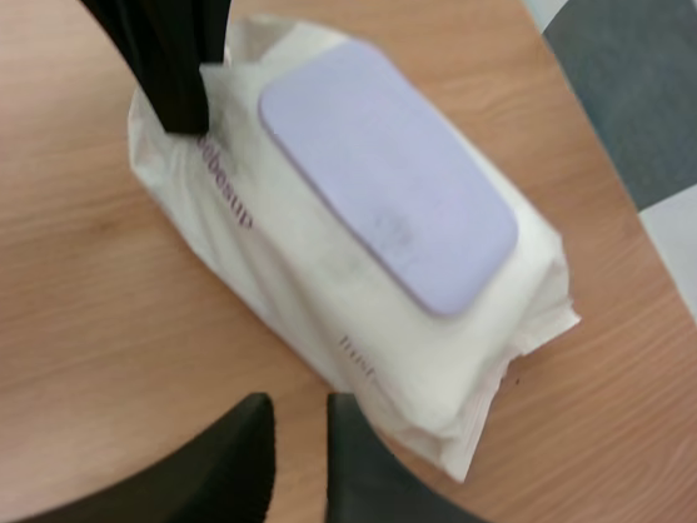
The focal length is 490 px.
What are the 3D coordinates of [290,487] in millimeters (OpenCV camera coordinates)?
(-26, 102, 214)

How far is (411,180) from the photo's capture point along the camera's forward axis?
0.189m

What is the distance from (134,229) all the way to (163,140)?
47mm

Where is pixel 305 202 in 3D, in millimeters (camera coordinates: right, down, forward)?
(-16, -23, 187)

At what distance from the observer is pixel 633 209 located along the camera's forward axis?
33.6 cm

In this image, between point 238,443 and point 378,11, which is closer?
point 238,443

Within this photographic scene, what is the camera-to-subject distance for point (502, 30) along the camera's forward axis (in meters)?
0.354

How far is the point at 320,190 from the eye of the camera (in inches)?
7.18

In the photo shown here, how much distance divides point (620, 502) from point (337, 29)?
325mm

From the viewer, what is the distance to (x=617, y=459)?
26.8cm

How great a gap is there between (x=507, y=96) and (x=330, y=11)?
130 millimetres

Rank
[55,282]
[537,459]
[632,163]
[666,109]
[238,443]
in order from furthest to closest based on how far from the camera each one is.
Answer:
1. [632,163]
2. [666,109]
3. [537,459]
4. [55,282]
5. [238,443]

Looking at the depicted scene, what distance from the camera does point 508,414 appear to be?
0.257m

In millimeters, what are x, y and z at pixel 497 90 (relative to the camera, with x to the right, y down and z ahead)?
(102, -117, 333)

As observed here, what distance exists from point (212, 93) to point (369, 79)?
64mm

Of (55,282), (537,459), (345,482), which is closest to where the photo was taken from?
(345,482)

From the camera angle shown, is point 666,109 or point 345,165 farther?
point 666,109

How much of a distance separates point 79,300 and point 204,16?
0.131m

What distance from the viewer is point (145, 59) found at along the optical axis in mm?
181

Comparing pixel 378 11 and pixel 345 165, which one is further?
pixel 378 11

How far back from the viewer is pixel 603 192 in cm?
33.3

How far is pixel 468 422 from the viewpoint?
0.197m

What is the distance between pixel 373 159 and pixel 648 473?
0.245 m
